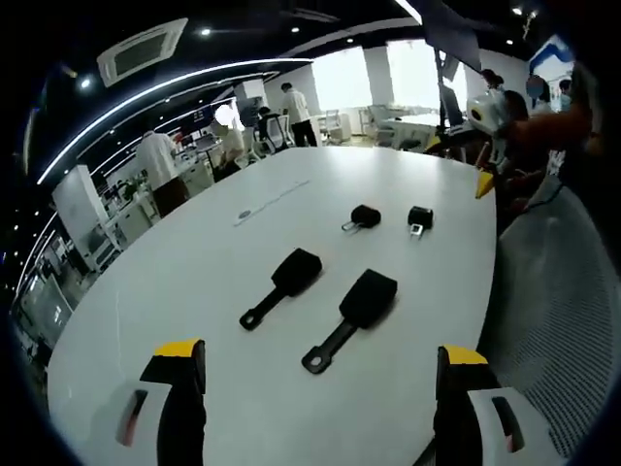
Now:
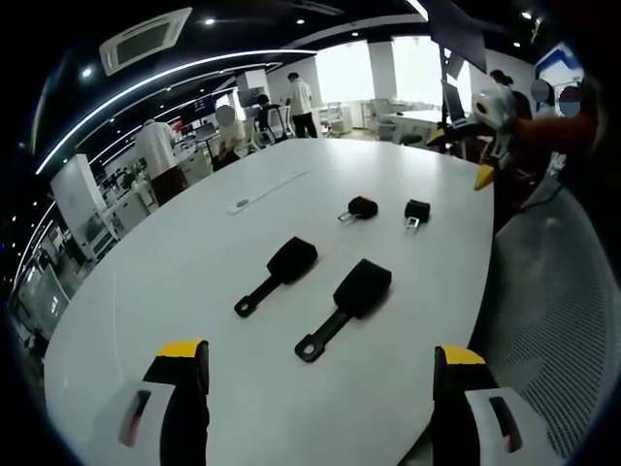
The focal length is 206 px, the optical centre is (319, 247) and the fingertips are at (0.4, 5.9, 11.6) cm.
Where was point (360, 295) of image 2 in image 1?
[366, 305]
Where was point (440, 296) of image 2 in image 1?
[445, 303]
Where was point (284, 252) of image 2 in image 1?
[288, 264]
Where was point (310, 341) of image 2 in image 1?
[317, 353]
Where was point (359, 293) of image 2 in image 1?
[365, 304]
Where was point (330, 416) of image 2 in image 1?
[338, 429]
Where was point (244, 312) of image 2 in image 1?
[249, 324]
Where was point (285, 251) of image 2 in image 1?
[289, 263]
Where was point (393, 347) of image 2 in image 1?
[399, 356]
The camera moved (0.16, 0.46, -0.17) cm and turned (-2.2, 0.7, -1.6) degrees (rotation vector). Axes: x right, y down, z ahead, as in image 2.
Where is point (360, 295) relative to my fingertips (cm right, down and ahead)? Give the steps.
Match in image 1: (366, 305)
Lens distortion: small
Without the rotation = (366, 305) rotated by (2.2, -0.7, 1.6) degrees = (361, 298)
Shift in y = 298 - 295 = 3 px, too small to triangulate
Estimated depth ~ 24.8 cm
Right of the camera ~ 5.1 cm
Down from the camera ~ 5.9 cm
From the fingertips = (right, down, depth) - fingertips = (5.1, 5.9, 24.8) - (0.4, 5.9, 11.6) = (4.7, 0.0, 13.2) cm
Would the fingertips close on that exact spot? no
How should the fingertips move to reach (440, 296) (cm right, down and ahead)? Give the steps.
Match in image 1: (445, 303)
Lens distortion: too large to triangulate
Estimated depth ~ 25.1 cm
Right of the camera ~ 17.1 cm
Down from the camera ~ 7.0 cm
From the fingertips = (right, down, depth) - fingertips = (17.1, 7.0, 25.1) - (0.4, 5.9, 11.6) = (16.7, 1.1, 13.5) cm
Would the fingertips close on that exact spot? no
